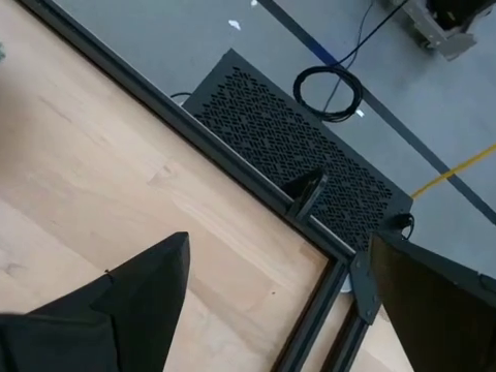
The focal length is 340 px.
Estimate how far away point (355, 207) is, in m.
0.797
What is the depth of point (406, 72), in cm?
177.9
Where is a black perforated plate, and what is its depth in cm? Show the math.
Location: (239, 103)
Endpoints: (207, 77), (383, 224)
Size in the image = √((383 - 207)² + (224 - 77)²) = 229 px
Actual size ≈ 53.8 cm
Distance from the camera = focal length × actual size / size in the image = 340 × 53.8 / 229 = 79.9 cm
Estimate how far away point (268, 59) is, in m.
1.496
